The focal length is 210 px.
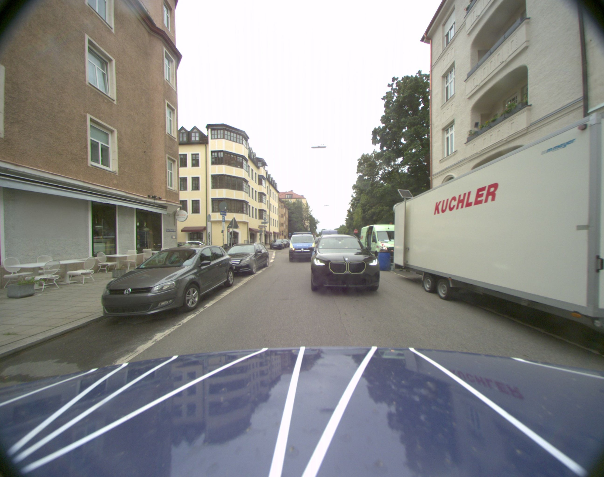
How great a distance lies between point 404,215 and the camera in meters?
7.23

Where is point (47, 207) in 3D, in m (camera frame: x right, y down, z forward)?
(-9.05, -1.16, 7.50)

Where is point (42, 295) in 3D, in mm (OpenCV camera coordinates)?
(-7676, 1613, 6258)

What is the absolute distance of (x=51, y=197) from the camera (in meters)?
7.37

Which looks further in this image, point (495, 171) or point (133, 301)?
point (133, 301)

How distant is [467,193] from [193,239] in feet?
103

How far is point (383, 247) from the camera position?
12.7m

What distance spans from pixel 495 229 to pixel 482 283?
99cm

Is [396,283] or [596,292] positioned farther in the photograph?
[396,283]

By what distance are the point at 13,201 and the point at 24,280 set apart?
2520mm

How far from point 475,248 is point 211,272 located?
20.0ft

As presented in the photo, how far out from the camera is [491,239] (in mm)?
3728

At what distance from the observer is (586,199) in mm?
2415

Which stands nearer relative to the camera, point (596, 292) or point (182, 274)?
point (596, 292)

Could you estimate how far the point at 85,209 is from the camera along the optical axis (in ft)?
28.9

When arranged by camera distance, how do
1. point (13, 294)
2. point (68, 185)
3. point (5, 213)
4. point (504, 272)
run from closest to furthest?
point (504, 272) < point (13, 294) < point (5, 213) < point (68, 185)

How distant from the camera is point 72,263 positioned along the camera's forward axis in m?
8.36

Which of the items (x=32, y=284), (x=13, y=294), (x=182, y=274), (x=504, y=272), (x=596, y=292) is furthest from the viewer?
(x=32, y=284)

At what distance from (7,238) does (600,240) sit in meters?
13.1

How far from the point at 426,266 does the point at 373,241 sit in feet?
26.0

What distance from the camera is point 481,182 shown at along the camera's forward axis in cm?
399

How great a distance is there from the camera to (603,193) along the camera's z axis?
2298 millimetres

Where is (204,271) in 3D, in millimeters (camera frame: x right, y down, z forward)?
(-2468, 758, 5285)
